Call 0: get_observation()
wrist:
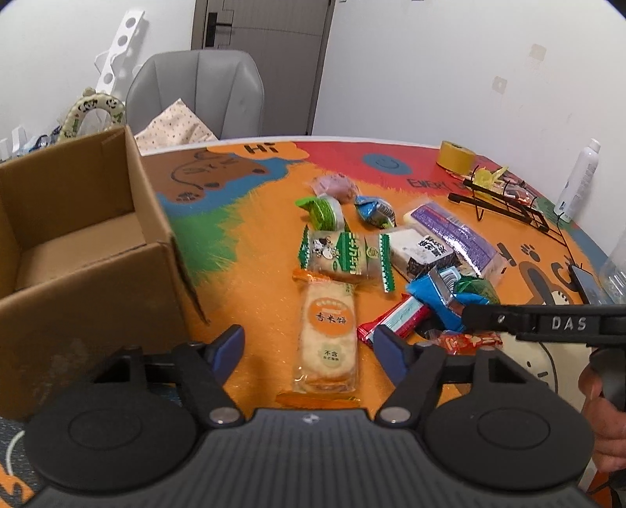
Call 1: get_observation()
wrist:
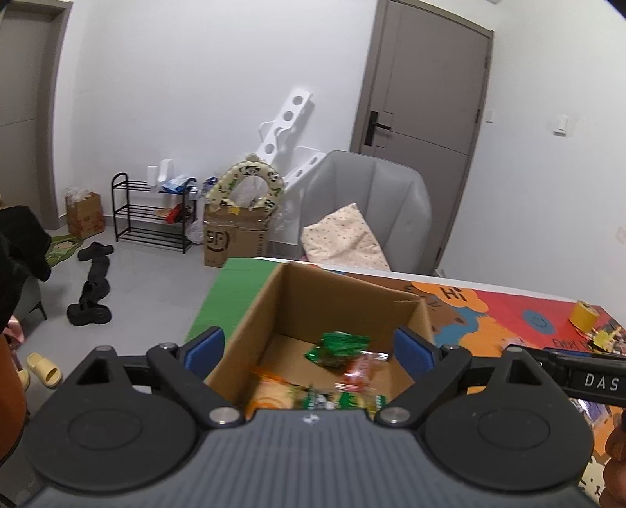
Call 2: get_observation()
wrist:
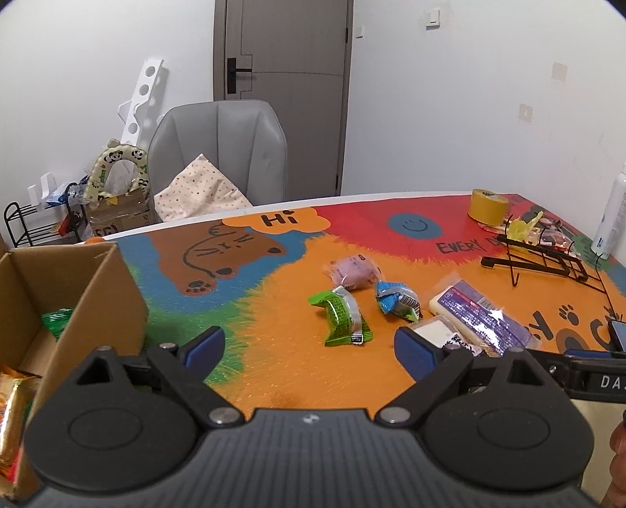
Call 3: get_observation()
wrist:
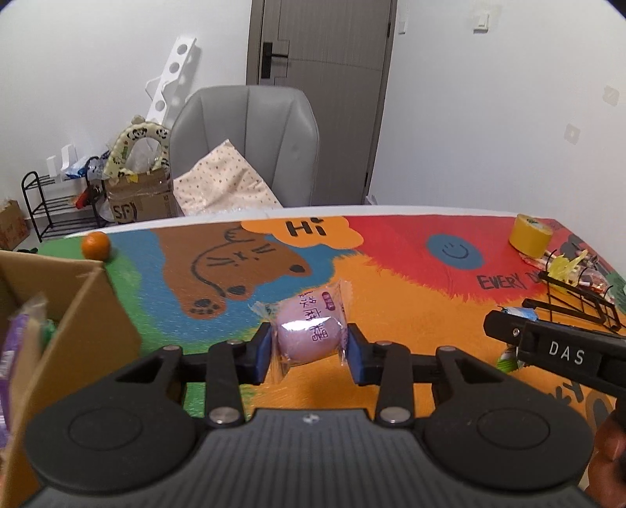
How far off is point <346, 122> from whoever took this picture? about 168.8 centimeters
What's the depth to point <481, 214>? about 51.2 centimeters
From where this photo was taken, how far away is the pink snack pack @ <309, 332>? about 14.3 centimeters
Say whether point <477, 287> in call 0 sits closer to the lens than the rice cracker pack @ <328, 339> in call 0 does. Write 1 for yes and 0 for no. 0
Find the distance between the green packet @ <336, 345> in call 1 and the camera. about 28.1 centimeters
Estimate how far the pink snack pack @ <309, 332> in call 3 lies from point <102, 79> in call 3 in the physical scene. about 193.0 centimeters
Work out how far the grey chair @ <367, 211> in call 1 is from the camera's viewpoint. about 105.6 centimeters
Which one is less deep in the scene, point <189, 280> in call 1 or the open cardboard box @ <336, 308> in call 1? the open cardboard box @ <336, 308> in call 1
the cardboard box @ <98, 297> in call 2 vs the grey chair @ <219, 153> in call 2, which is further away the grey chair
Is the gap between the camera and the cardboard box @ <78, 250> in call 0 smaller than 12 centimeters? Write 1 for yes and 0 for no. 0
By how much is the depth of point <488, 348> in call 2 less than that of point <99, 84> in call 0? 83.3 centimeters
